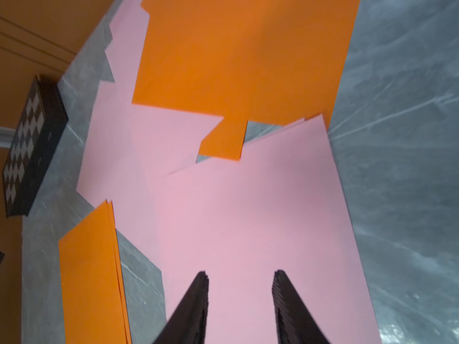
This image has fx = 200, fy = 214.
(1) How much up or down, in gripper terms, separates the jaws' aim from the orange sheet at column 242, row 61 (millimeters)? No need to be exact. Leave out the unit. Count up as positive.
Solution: 92
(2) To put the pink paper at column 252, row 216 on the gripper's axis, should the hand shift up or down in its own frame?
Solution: down
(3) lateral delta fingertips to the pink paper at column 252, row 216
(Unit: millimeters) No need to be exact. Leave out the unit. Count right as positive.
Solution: 9
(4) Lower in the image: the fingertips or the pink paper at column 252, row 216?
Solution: the fingertips
